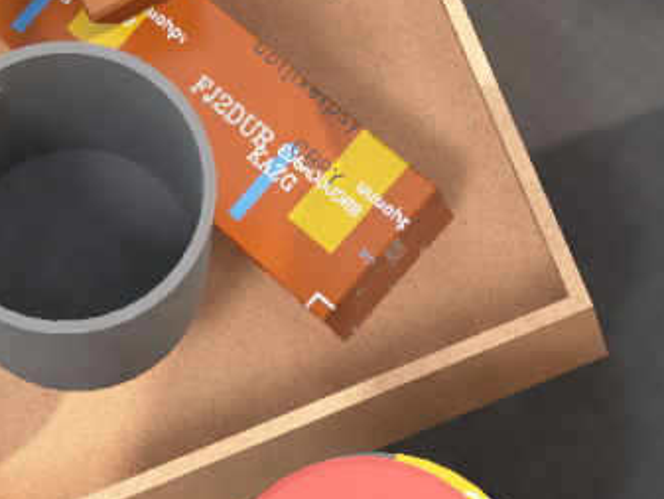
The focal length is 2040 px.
How far is the spot at (x=146, y=208) from me, looking through this camera? In centimetres, please. 56.8
How far is the spot at (x=91, y=229) from me, looking through this camera? In centimetres, please. 56.5
How far is the mug located at (x=62, y=202) from me, looking through this camera? In centimetres, please. 56.6
How far is the spot at (x=426, y=308) from me, looking through this camera? In centimetres, please. 59.7
How far is the spot at (x=536, y=28) from me, looking through this camera? In centimetres, please. 61.2
How far is the spot at (x=134, y=221) from me, looking through this camera? In centimetres, please. 56.7
